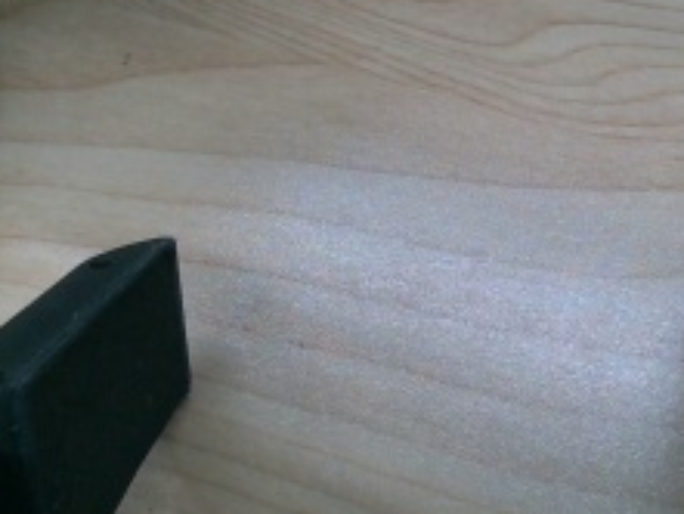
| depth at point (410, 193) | 0.086 meters |
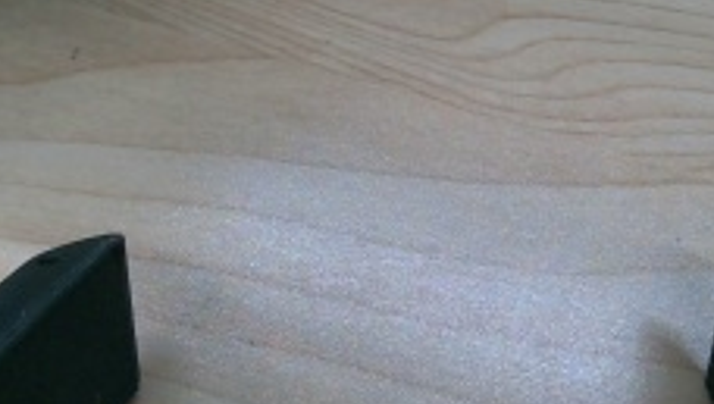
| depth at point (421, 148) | 0.090 meters |
